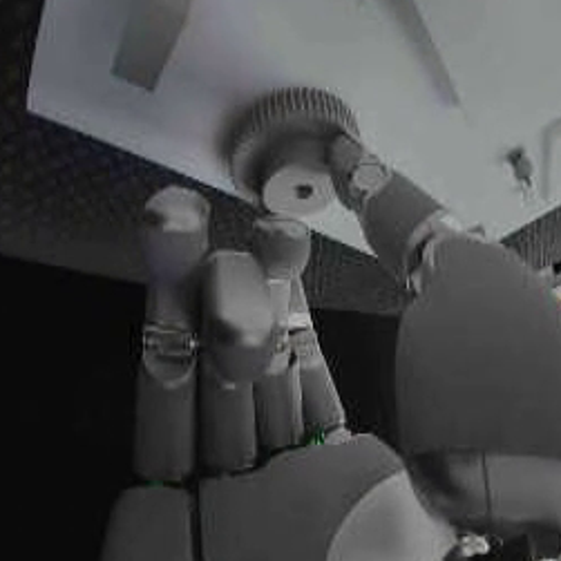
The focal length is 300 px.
From where the camera stands, is point [327, 41] or the small toothed gear @ [289, 146] closer?
=> Point [327, 41]
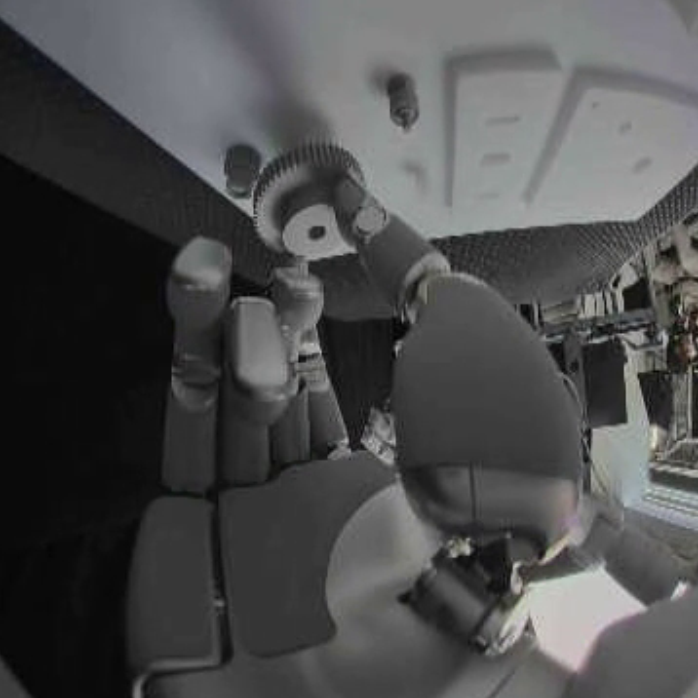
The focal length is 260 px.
From where the camera stands, is point [441, 45] or point [271, 123] closer?
=> Point [441, 45]
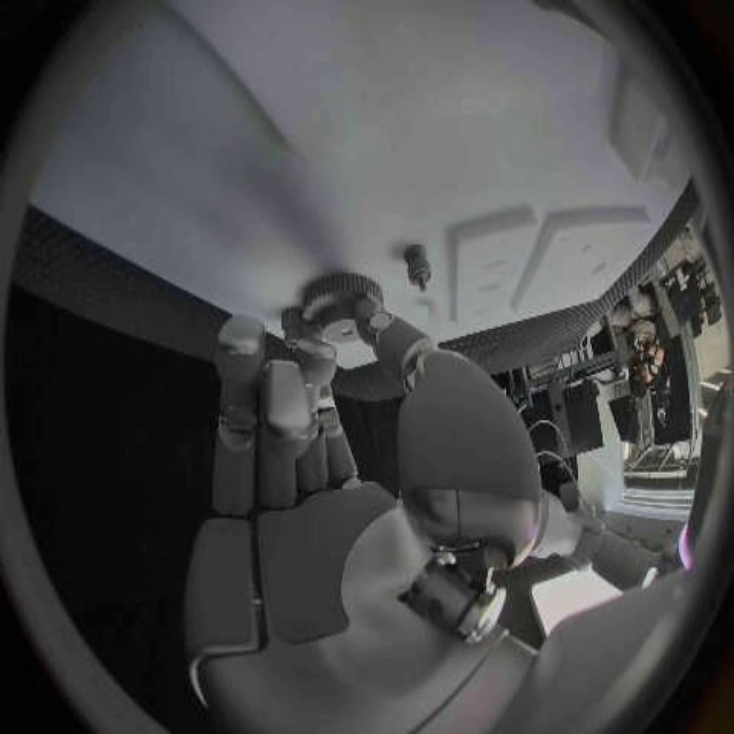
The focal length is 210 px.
From where the camera stands, is point [514, 205] or point [435, 326] closer?
=> Point [514, 205]
